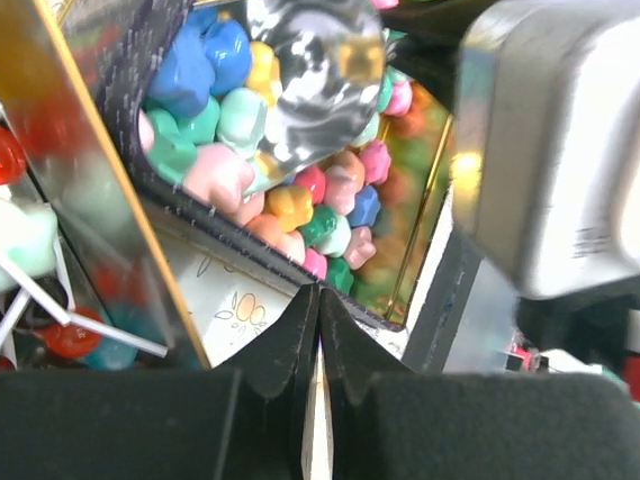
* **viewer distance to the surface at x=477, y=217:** 76mm
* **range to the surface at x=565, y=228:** 61mm
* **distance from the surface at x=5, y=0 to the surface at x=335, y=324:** 92mm
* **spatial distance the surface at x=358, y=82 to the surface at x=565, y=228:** 131mm
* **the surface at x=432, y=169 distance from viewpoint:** 248mm
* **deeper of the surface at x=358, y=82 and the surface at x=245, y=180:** the surface at x=358, y=82
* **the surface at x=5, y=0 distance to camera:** 81mm
